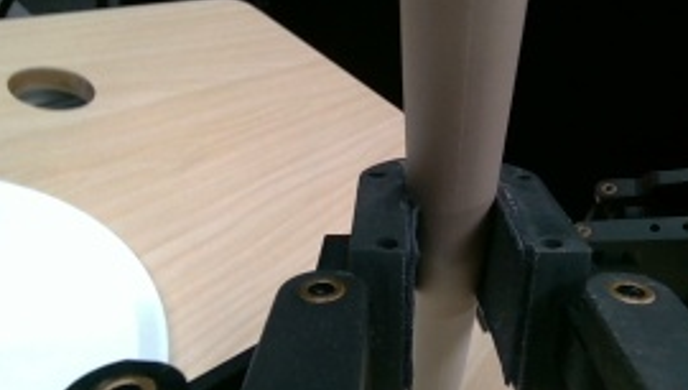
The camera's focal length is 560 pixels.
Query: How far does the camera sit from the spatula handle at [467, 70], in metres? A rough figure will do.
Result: About 0.08 m from the camera.
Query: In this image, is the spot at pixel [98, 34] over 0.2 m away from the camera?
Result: Yes.
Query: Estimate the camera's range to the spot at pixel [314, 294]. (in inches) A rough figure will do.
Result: I'd say 3 in.
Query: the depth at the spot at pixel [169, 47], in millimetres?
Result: That's 483 mm.
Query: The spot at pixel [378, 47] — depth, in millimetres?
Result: Around 1507 mm.
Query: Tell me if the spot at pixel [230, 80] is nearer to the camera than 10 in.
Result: No.
